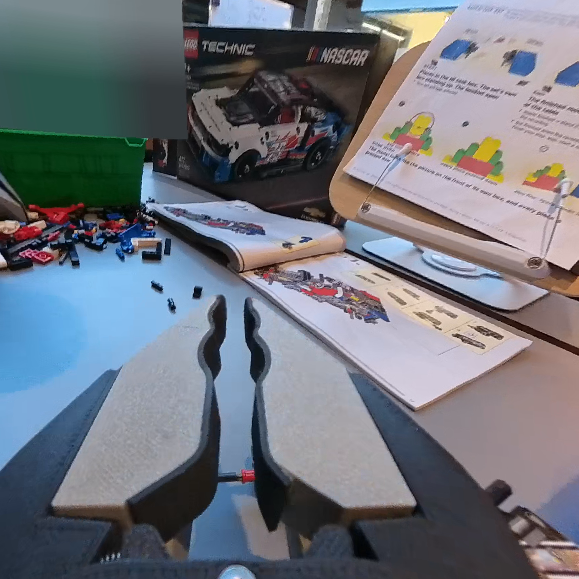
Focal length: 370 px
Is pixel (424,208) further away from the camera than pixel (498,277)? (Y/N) N
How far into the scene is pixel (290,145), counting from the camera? 662 mm
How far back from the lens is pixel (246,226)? 556 mm
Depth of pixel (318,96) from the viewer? 615 mm
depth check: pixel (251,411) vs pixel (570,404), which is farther pixel (570,404)
